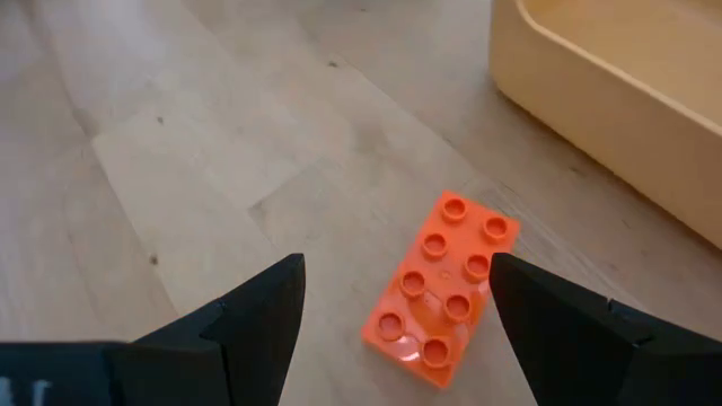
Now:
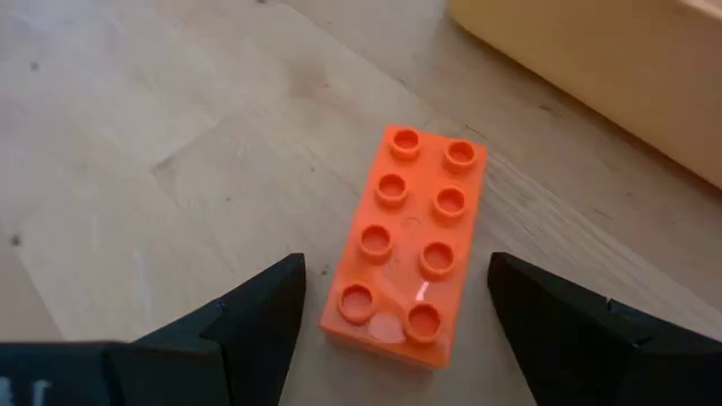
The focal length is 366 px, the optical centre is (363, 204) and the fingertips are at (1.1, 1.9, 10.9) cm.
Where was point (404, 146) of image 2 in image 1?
[452, 212]
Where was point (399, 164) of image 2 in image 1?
[445, 225]
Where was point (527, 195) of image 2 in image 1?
[551, 248]
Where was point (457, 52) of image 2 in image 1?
[497, 113]
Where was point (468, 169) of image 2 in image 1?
[500, 240]
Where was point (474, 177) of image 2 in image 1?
[504, 247]
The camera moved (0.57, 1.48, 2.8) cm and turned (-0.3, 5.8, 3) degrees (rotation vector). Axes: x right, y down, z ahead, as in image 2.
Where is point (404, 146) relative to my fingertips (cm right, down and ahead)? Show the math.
Same point in image 1: (452, 212)
Lens distortion: small
With the camera's turn undone = (452, 212) rotated by (0.3, -5.8, -3) degrees = (414, 206)
Parallax in y = 206 − 146 = 60 px
Pixels from centre = 206 − 204 = 2 px
Depth = (focal length × move down − pixels from centre × move ahead) ÷ parallax = (366 × 1.48 − 2 × 2.8) ÷ 60 = (541.68 − 5.6) ÷ 60 = 536.08 ÷ 60 = 8.9 cm
Right of the camera = (x − centre x) × depth ÷ focal length = (404 − 363) × 8.9 ÷ 366 = 1.0 cm
Down from the camera = (y − centre y) × depth ÷ focal length = (146 − 204) × 8.9 ÷ 366 = -1.4 cm
Offset = (right, down, depth) − fingertips = (1.0, -1.4, 8.9) − (1.1, 1.9, 10.9) = (-0.1, -3.3, -2.0) cm
Between the fingers? no
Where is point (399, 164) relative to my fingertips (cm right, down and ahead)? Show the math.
Same point in image 1: (445, 225)
Lens distortion: small
With the camera's turn undone = (445, 225) rotated by (0.3, -5.8, -3) degrees = (408, 219)
Parallax in y = 219 − 164 = 55 px
Pixels from centre = 219 − 204 = 15 px
Depth = (focal length × move down − pixels from centre × move ahead) ÷ parallax = (366 × 1.48 − 15 × 2.8) ÷ 55 = (541.68 − 42) ÷ 55 = 499.68 ÷ 55 = 9.1 cm
Right of the camera = (x − centre x) × depth ÷ focal length = (399 − 363) × 9.1 ÷ 366 = 0.9 cm
Down from the camera = (y − centre y) × depth ÷ focal length = (164 − 204) × 9.1 ÷ 366 = -1.0 cm
Offset = (right, down, depth) − fingertips = (0.9, -1.0, 9.1) − (1.1, 1.9, 10.9) = (-0.2, -2.9, -1.8) cm
Between the fingers? no
